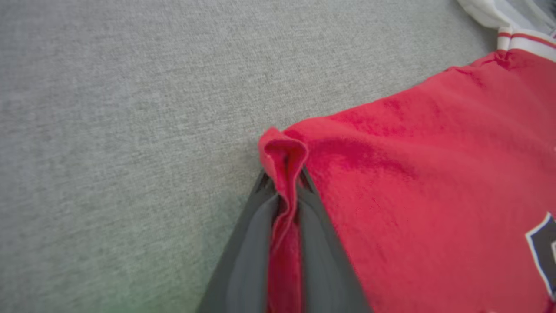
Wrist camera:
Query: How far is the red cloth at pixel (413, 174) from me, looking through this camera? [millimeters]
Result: roughly 104 mm
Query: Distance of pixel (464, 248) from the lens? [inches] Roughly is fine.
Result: roughly 4 in
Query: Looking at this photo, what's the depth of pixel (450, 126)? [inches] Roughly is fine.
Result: roughly 5 in
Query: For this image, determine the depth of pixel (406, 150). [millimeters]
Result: roughly 106 mm
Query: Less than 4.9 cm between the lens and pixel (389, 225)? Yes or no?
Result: no
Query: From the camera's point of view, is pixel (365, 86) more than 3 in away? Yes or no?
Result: yes
